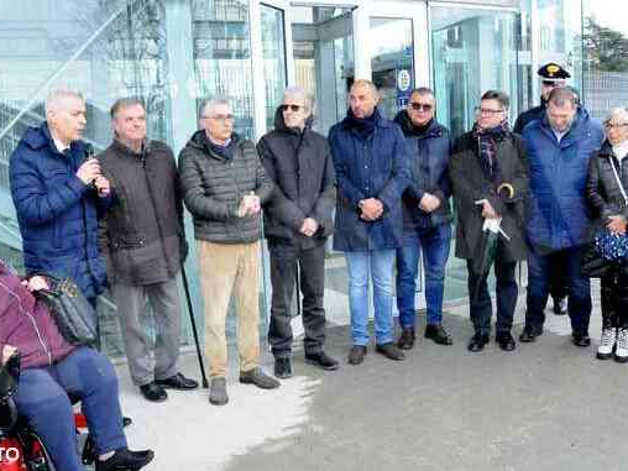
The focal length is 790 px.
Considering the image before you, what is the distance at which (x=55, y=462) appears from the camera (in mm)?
3118

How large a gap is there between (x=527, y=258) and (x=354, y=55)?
2.17 meters

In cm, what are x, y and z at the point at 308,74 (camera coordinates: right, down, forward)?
(-5, -136, 670)

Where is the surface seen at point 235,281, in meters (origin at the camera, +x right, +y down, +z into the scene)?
(-0.46, 0.27, 4.66)

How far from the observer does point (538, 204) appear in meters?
5.21

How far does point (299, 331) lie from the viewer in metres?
5.84

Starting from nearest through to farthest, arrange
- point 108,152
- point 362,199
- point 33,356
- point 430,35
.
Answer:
point 33,356 < point 108,152 < point 362,199 < point 430,35

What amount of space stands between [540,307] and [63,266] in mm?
3248

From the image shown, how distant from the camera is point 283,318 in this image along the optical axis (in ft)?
16.2

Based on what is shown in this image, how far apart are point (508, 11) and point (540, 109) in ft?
4.51

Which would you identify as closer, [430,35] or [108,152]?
[108,152]

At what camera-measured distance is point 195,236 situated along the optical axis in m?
4.56

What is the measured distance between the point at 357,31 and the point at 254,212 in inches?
93.3

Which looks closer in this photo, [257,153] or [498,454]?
[498,454]

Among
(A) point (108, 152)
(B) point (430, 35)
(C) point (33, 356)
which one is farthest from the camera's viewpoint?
(B) point (430, 35)

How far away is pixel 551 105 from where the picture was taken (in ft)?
16.6

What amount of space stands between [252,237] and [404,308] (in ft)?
4.69

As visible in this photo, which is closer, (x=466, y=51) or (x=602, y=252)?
(x=602, y=252)

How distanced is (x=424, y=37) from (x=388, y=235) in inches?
85.3

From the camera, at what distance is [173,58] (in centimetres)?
535

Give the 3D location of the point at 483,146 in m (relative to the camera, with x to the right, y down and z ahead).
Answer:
(1.12, -0.59, 5.17)

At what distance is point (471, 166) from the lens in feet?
17.3

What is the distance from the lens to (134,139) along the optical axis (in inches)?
168
